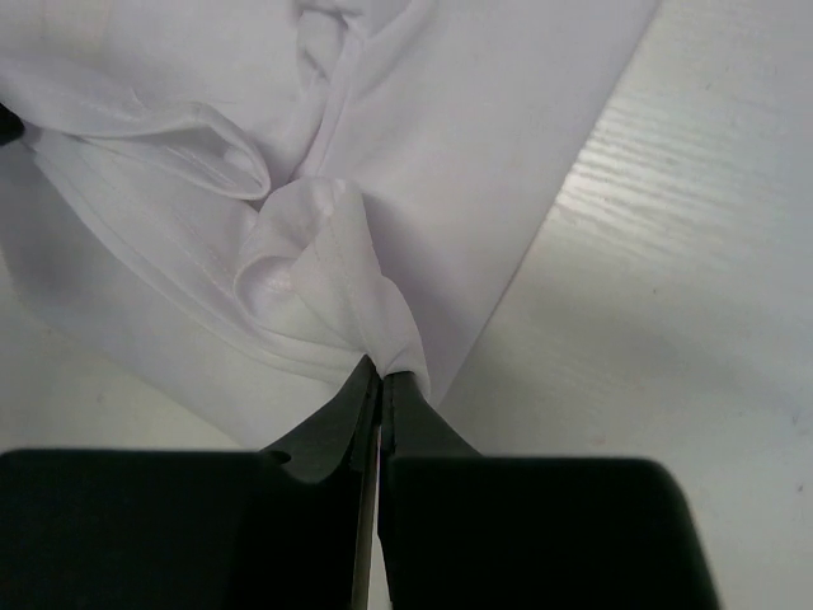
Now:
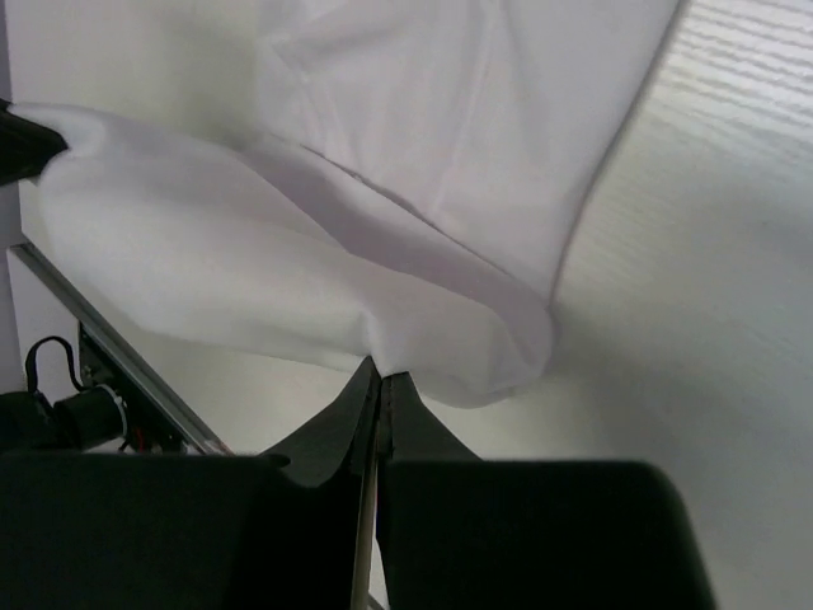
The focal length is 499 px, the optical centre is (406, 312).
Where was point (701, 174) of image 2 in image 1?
[593, 258]
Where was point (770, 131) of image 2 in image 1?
[646, 216]
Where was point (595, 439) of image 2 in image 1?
hidden
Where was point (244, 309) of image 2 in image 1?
hidden
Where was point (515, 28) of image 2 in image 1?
[388, 120]
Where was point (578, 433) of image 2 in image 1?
hidden
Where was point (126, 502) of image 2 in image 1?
on the gripper
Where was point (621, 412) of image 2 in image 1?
hidden
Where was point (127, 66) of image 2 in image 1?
out of view
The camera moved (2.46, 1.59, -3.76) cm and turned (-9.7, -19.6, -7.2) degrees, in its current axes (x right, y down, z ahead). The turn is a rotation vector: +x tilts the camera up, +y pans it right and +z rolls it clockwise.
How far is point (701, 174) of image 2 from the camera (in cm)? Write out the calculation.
Same point in image 1: (593, 258)
Lens distortion: small
Corrected for the turn = (593, 258) rotated by (9.7, 19.6, 7.2) degrees = (852, 190)
Parallax in x = 852 − 701 = 151 px
Pixels from centre = 852 − 406 = 446 px
Depth = (focal length × move right − pixels from centre × move ahead) ÷ parallax = (499 × 2.46 − 446 × (-3.76)) ÷ 151 = (1227.54 − (-1676.96)) ÷ 151 = 2904.5 ÷ 151 = 19.2 cm
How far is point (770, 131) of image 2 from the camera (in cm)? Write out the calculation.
Same point in image 1: (646, 216)
Lens distortion: small
Corrected for the turn = (646, 216) rotated by (9.7, 19.6, 7.2) degrees = (955, 137)
Parallax in x = 955 − 770 = 185 px
Pixels from centre = 955 − 406 = 549 px
Depth = (focal length × move right − pixels from centre × move ahead) ÷ parallax = (499 × 2.46 − 549 × (-3.76)) ÷ 185 = (1227.54 − (-2064.24)) ÷ 185 = 3291.78 ÷ 185 = 17.8 cm
